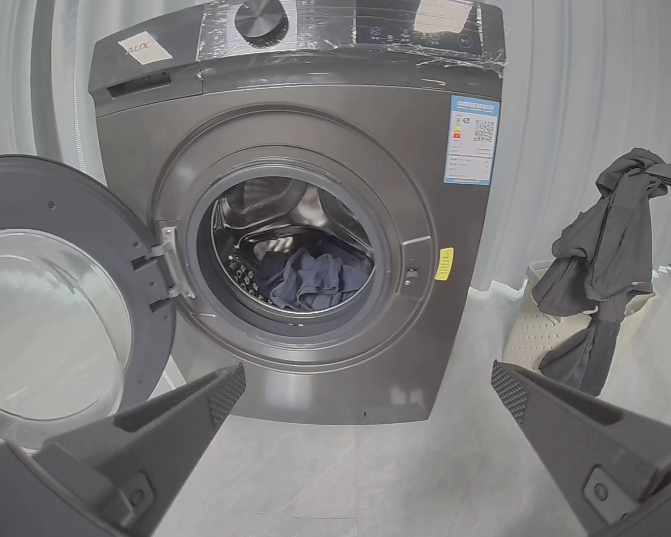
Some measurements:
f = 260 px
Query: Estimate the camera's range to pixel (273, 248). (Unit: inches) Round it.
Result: 28
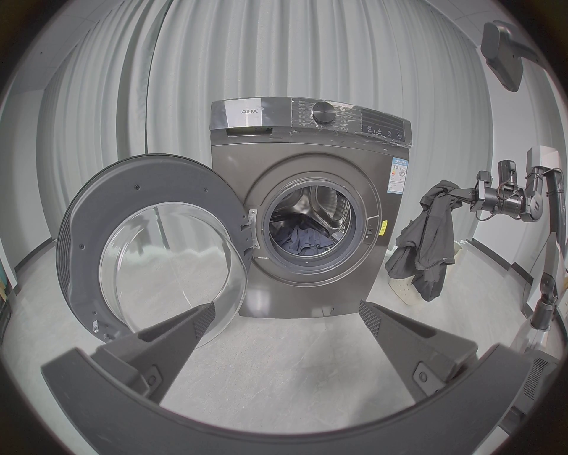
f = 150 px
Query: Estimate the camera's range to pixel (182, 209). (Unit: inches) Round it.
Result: 10
